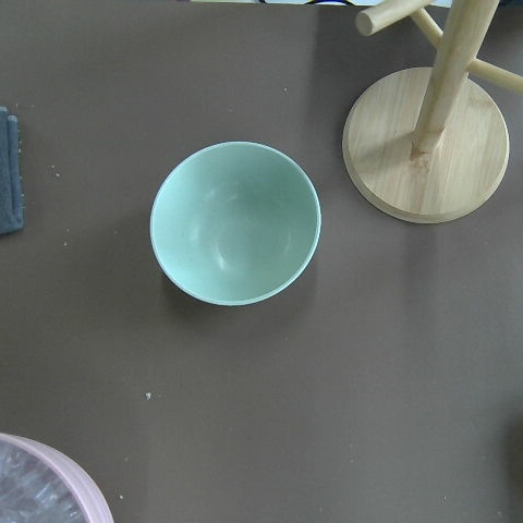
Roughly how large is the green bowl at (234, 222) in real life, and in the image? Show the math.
Real size ≈ 13.3 cm
Edge pixels: (150, 223), (319, 223)
Size in the image = 319 - 150 = 169 px
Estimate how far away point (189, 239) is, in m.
0.428
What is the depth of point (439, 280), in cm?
43.9
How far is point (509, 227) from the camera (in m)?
0.448
